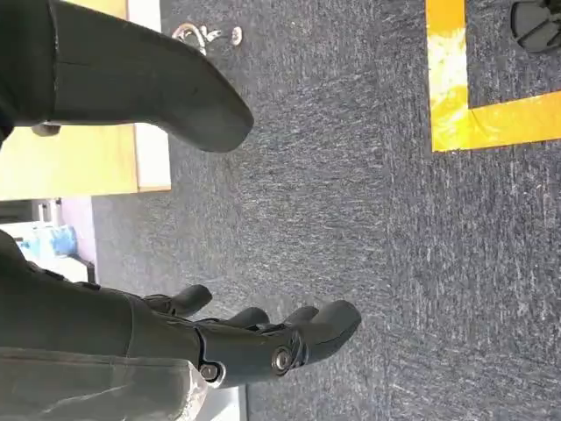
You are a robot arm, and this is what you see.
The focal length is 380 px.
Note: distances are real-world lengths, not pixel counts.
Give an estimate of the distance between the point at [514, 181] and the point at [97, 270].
roughly 2.182 m
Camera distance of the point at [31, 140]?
I'd say 1.140 m.
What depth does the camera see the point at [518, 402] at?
It's about 0.552 m away.
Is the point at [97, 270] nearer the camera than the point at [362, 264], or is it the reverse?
That's the point at [362, 264].
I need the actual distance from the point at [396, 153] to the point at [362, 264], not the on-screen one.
About 0.217 m apart.
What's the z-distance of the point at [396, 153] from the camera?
I'd estimate 0.673 m.
